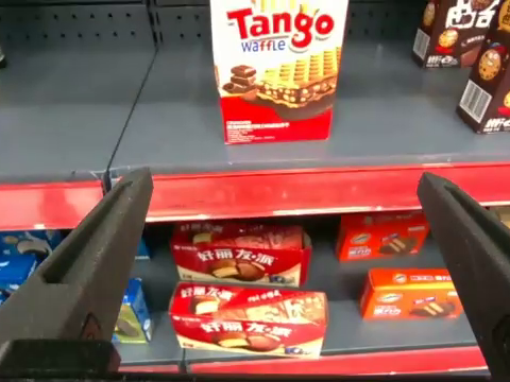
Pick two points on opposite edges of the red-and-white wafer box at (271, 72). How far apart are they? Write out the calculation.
Physical size: about 9.7 cm
Edges: (215, 72), (338, 72)
Size in the image = 338 - 215 = 123 px
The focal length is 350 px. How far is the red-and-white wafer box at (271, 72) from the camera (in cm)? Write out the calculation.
Depth = focal length * physical size / size in the image = 350 * 9.7 / 123 = 27.6 cm
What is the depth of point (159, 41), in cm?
48.8
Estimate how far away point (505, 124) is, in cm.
32.9
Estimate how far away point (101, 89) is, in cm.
39.8
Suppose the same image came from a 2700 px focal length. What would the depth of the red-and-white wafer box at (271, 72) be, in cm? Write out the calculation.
Depth = focal length * physical size / size in the image = 2700 * 9.7 / 123 = 212.9 cm
